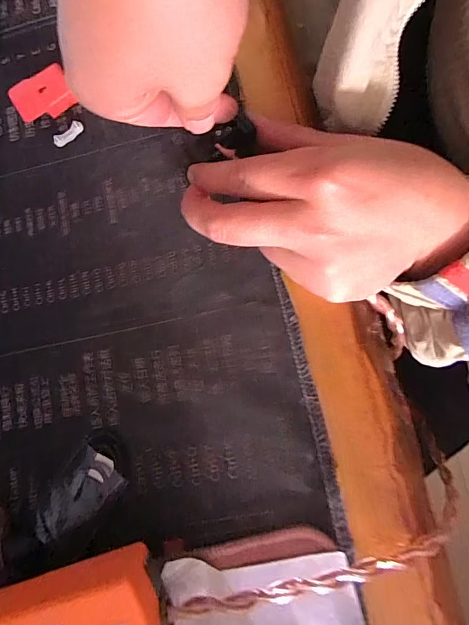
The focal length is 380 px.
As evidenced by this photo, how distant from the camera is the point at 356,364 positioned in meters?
0.221

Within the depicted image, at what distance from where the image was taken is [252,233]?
180mm

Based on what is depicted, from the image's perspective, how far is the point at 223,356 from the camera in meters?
0.220

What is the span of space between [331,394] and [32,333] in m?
0.176

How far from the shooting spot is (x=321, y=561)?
201 mm

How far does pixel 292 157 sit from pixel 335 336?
102 mm

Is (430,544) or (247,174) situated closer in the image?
(247,174)

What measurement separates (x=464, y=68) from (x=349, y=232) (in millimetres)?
158

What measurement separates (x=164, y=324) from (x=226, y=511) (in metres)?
0.103

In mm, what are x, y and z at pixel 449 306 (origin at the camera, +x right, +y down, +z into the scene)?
(111, -6, 212)

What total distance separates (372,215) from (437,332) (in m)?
0.087

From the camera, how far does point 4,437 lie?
0.728 feet

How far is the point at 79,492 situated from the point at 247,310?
0.435ft

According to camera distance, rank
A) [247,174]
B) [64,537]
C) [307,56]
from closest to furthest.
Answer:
[247,174]
[64,537]
[307,56]

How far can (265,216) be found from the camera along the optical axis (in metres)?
0.174

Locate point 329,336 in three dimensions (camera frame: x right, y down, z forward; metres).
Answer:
(0.051, 0.011, 0.220)

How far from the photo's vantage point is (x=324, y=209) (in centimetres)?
16.5

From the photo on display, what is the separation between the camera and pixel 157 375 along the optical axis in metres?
0.221

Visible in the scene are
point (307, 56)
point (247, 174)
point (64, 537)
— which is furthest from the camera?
point (307, 56)

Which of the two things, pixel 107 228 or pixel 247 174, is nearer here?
pixel 247 174

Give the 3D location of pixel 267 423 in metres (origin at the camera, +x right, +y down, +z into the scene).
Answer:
(0.016, 0.058, 0.219)

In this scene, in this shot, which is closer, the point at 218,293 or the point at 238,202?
the point at 238,202

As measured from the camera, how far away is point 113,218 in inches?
8.89
